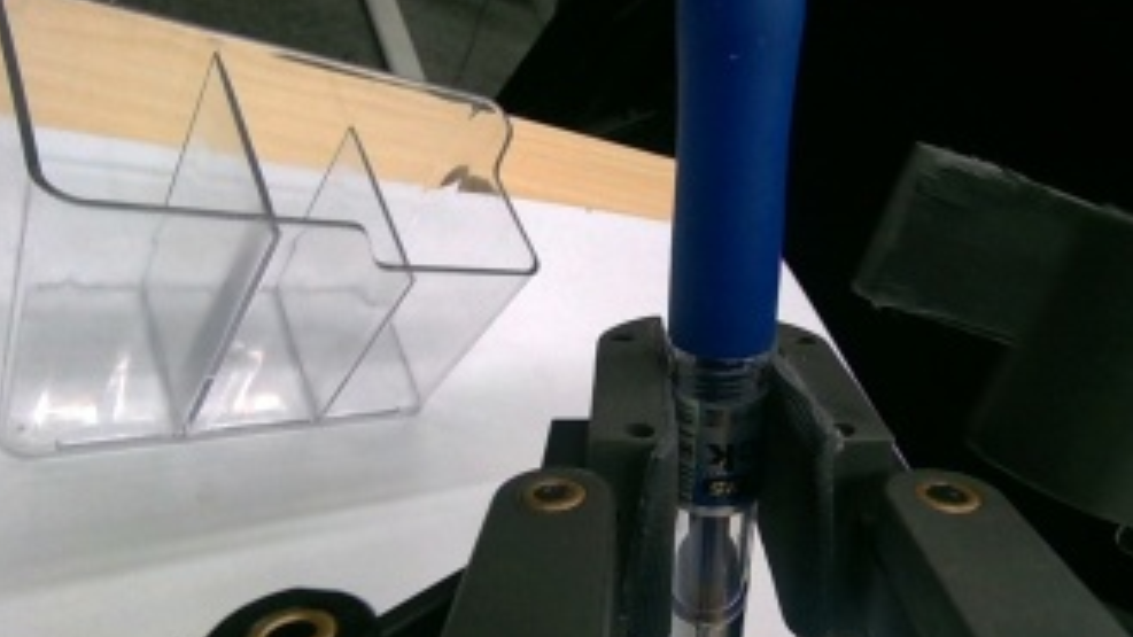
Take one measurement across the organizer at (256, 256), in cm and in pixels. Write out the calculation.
Real size: about 11.4 cm
Opposite edges: (240, 432), (271, 51)
Apparent size = sqrt((271 - 240)^2 + (432 - 51)^2) = 382 px
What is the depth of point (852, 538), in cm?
7.9
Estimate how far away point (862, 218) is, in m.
1.131
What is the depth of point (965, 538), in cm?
6.7
